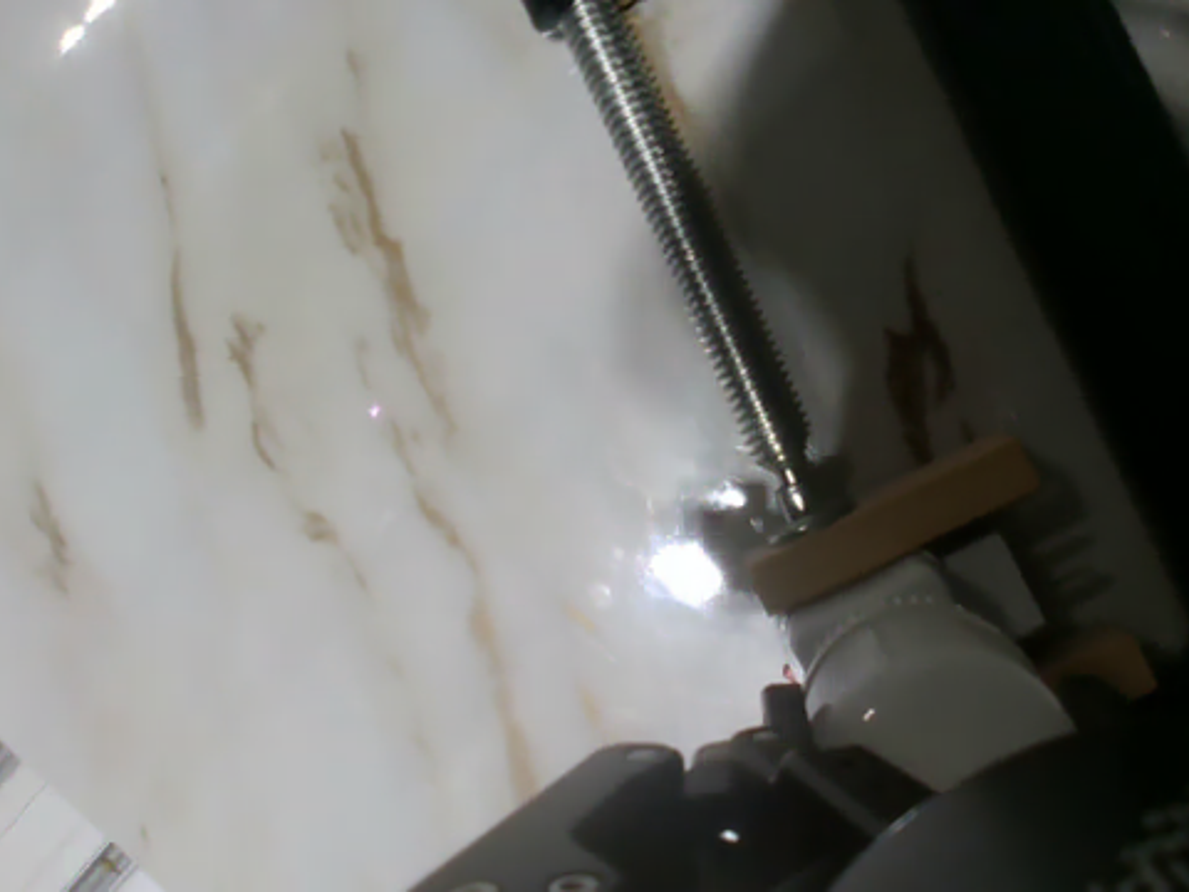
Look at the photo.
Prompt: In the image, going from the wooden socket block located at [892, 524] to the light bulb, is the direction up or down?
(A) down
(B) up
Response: (A) down

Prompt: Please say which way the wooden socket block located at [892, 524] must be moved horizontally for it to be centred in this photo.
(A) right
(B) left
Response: (B) left

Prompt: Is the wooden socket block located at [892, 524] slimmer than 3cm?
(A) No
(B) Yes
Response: (B) Yes

